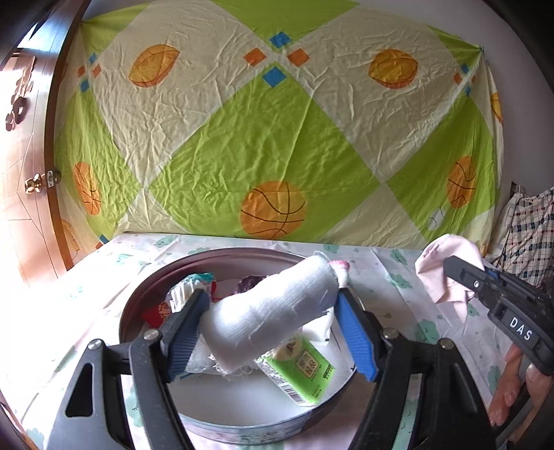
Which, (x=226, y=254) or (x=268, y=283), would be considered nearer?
(x=268, y=283)

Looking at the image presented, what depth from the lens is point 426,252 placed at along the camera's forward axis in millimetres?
140

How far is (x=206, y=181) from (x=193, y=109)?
168 mm

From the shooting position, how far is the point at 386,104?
0.349m

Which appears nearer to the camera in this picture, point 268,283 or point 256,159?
point 268,283

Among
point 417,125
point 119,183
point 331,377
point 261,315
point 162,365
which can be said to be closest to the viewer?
point 162,365

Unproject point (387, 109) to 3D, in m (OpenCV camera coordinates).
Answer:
(0.260, -0.282, 0.354)

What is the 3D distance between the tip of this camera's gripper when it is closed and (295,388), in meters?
0.097

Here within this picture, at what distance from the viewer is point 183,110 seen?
37.2 centimetres

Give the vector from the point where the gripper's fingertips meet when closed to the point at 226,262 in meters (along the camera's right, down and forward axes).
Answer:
(-0.072, 0.007, 0.204)

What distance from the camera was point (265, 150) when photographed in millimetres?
408

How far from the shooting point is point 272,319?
0.317 feet

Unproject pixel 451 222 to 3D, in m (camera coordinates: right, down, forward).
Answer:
(0.541, -0.042, 0.461)

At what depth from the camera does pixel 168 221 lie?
1.617 feet

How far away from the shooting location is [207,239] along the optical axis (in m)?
0.507

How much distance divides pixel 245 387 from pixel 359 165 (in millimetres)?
448

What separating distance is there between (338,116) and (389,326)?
0.400 m

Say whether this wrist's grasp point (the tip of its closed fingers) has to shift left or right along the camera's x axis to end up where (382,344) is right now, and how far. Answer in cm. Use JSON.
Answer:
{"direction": "right", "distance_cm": 4.5}

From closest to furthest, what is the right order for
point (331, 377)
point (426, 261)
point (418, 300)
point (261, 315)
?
1. point (261, 315)
2. point (426, 261)
3. point (331, 377)
4. point (418, 300)

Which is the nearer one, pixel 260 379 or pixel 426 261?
pixel 426 261

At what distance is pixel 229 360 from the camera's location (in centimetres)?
8.8

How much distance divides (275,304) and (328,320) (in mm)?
117

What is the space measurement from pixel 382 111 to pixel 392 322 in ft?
1.379

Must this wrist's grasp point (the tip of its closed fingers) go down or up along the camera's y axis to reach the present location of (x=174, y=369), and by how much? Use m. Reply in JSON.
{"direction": "down", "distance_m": 0.018}

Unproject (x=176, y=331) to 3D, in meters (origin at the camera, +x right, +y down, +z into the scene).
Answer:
(-0.040, 0.040, 0.077)

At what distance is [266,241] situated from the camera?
51.2 cm

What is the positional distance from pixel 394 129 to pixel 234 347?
0.505 metres
